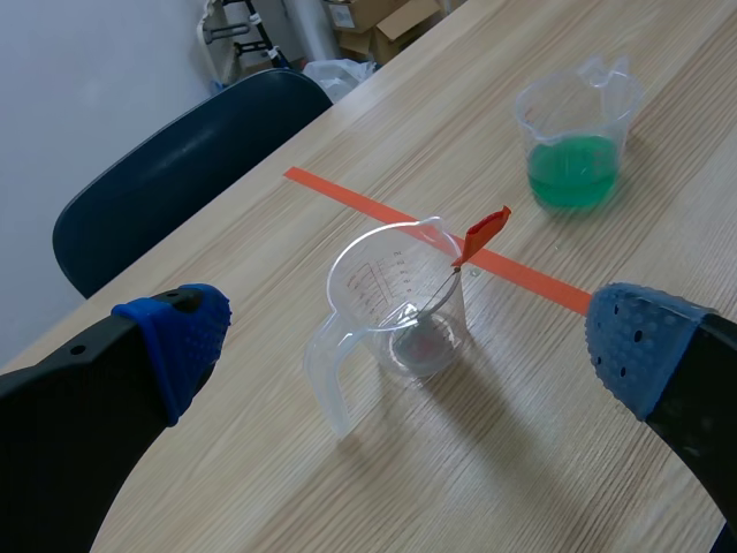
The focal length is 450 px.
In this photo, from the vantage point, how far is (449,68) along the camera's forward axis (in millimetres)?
632

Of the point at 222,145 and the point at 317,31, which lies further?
the point at 317,31

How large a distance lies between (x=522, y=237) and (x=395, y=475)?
0.23 meters

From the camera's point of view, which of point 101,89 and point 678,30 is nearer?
point 678,30

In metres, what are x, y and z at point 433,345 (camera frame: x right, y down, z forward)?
(0.042, 0.040, 0.309)

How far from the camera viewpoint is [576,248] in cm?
37.1

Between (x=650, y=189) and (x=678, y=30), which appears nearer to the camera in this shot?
(x=650, y=189)

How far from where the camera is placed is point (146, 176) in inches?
23.42

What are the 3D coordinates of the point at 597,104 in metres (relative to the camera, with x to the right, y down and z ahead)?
(0.196, -0.158, 0.390)

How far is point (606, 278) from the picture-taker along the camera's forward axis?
344mm

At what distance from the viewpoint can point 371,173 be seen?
53.0 cm

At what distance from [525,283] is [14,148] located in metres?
0.99

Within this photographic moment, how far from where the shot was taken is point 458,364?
0.34m

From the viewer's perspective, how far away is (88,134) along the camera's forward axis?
108.8 centimetres

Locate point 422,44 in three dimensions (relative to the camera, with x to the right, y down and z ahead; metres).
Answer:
(0.079, -0.382, 0.709)

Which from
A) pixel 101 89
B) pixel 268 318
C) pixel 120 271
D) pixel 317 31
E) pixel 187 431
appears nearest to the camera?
pixel 187 431

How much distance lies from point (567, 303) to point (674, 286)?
7.4 cm

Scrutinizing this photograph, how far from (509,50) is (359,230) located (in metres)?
0.36

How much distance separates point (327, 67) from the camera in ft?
7.12

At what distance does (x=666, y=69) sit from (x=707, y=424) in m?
0.54

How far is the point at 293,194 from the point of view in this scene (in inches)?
21.72

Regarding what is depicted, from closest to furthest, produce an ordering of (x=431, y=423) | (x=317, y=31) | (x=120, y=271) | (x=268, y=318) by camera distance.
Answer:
(x=431, y=423)
(x=268, y=318)
(x=120, y=271)
(x=317, y=31)

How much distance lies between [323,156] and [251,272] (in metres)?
0.20
